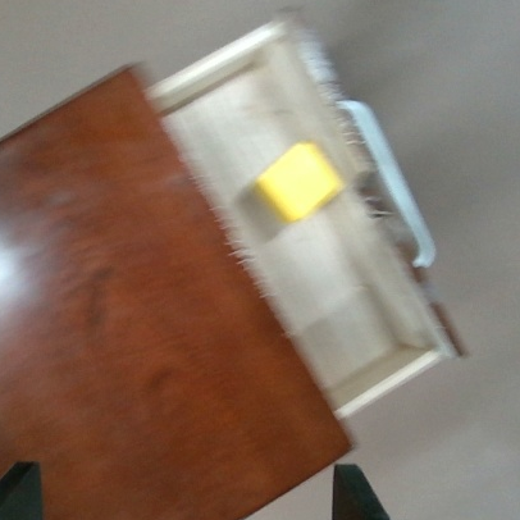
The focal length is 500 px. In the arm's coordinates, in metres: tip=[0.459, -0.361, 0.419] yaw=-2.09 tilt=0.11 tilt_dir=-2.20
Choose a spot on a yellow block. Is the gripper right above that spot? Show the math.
Yellow block: pixel (300, 182)
Going straight down, the gripper lands at: (175, 356)
Error right in the picture ≈ 0.124 m
Error up in the picture ≈ 0.142 m
Picture right, in the arm's axes = (cos(yaw), sin(yaw)) = (cos(-2.09), sin(-2.09)) = (-0.496, -0.868)
Picture up, in the arm's axes = (-sin(yaw), cos(yaw)) = (0.868, -0.496)
Move = error right * picture right + error up * picture up = 0.124 * (-0.496, -0.868) + 0.142 * (0.868, -0.496) = (0.062, -0.178) m
Target = tip + move = (0.459, -0.361) + (0.062, -0.178) = (0.521, -0.539) m
Length of the move = sqrt(0.062^2 + (-0.178)^2) = 0.188 m
Lined up (within 0.02 m)? 0.188 >= 0.02, so no
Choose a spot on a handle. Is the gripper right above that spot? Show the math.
Handle: pixel (400, 195)
Going straight down, the gripper lands at: (175, 356)
Error right in the picture ≈ 0.192 m
Error up in the picture ≈ 0.123 m
Picture right, in the arm's axes = (cos(yaw), sin(yaw)) = (cos(-2.09), sin(-2.09)) = (-0.496, -0.868)
Picture up, in the arm's axes = (-sin(yaw), cos(yaw)) = (0.868, -0.496)
Move = error right * picture right + error up * picture up = 0.192 * (-0.496, -0.868) + 0.123 * (0.868, -0.496) = (0.012, -0.228) m
Target = tip + move = (0.459, -0.361) + (0.012, -0.228) = (0.471, -0.589) m
Length of the move = sqrt(0.012^2 + (-0.228)^2) = 0.228 m
Lined up (within 0.02 m)? 0.228 >= 0.02, so no
